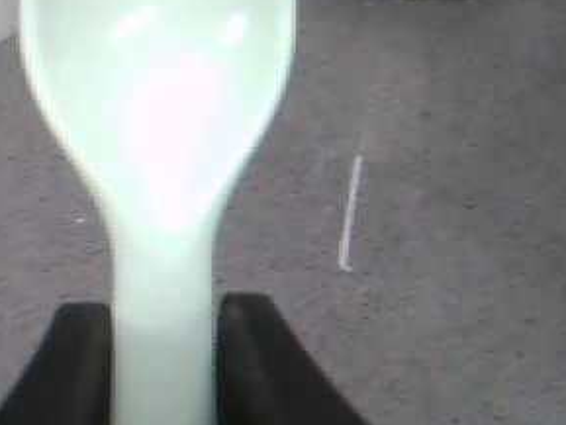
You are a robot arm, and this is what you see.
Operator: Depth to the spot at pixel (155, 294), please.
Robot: It's about 5.5 inches away.
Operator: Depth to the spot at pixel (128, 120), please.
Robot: It's about 5.5 inches away.
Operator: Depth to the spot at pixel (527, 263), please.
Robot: It's about 24.1 inches away.
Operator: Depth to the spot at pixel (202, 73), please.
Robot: It's about 5.7 inches away.
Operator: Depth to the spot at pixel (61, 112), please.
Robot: It's about 5.4 inches away.
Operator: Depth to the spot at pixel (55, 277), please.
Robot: It's about 22.7 inches away.
